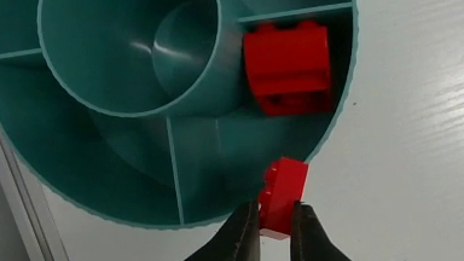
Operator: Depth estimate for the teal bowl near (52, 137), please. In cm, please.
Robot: Depth: 20.5 centimetres.
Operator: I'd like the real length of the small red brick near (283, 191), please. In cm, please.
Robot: It's about 2.4 centimetres long.
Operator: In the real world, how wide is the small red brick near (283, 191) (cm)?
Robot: About 1.1 centimetres, judging by the image.
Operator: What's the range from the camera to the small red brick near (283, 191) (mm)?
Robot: That's 142 millimetres.
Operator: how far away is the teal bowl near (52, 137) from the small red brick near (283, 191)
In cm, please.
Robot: About 12.2 centimetres apart.
